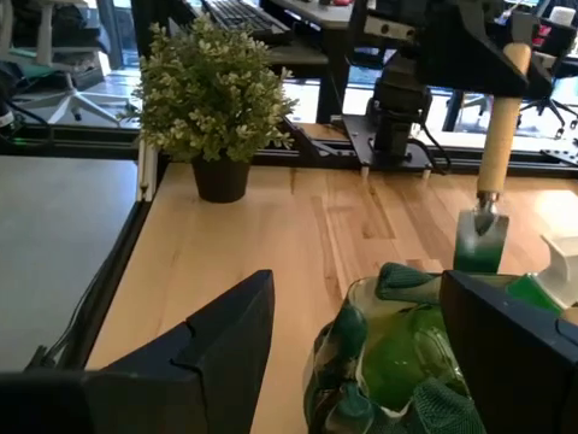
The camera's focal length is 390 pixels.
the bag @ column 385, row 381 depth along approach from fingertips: 0.05 m
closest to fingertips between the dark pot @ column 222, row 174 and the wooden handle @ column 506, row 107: the wooden handle
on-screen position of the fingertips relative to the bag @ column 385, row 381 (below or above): above
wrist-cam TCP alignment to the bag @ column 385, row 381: 0.02 m to the right, then 0.09 m down
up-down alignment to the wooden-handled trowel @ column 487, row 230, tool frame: 0.04 m down
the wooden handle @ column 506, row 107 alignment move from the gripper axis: 0.10 m to the right, then 0.04 m up
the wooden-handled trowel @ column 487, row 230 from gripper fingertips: 0.17 m
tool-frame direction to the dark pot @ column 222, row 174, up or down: down
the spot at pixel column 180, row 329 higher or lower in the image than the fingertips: lower
